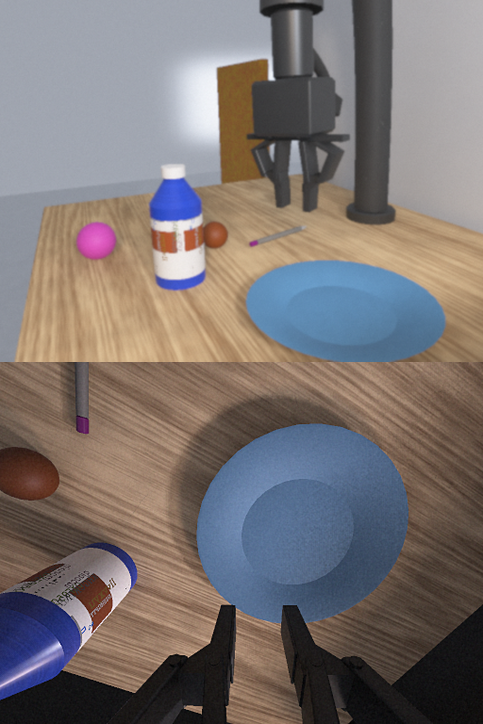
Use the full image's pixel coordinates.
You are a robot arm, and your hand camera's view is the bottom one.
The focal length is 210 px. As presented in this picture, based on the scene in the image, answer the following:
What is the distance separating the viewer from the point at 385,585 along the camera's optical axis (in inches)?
9.71

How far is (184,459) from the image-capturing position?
19.6 cm

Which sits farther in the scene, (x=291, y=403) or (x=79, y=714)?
(x=79, y=714)

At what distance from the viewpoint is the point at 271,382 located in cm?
17.5

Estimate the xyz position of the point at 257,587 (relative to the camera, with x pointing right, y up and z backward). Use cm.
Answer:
(1.9, -5.1, -23.6)

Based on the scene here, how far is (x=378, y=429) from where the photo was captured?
7.39 inches

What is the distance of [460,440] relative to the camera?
191mm

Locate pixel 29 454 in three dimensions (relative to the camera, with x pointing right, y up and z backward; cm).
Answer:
(-17.1, 7.2, -16.9)

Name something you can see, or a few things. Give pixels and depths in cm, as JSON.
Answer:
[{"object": "bottle", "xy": [58, 612], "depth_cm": 14.2}, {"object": "ball", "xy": [26, 474], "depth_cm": 16.5}, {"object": "plate", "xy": [302, 522], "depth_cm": 21.4}]

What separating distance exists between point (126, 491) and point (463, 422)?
0.317 meters

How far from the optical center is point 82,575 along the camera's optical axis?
0.173m

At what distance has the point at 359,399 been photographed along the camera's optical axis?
179 millimetres

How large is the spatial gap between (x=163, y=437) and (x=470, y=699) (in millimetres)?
513

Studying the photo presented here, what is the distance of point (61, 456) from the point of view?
0.194 metres

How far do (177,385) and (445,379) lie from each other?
223 mm

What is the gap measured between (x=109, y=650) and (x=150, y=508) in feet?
0.690

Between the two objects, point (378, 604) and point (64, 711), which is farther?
point (64, 711)

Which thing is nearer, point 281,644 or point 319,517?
point 319,517
